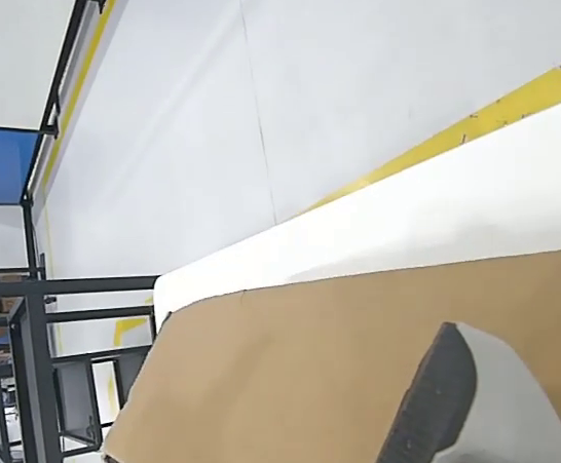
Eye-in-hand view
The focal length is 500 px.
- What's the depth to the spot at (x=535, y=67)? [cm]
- Maybe 92.1 centimetres.
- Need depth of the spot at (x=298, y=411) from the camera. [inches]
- Maybe 7.3 inches.
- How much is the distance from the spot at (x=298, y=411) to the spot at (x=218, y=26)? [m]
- Roughly 1.782 metres in a straight line.
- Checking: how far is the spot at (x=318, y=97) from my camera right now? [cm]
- About 137.2 centimetres.
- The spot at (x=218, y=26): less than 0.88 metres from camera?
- nope
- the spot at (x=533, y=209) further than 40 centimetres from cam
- nope
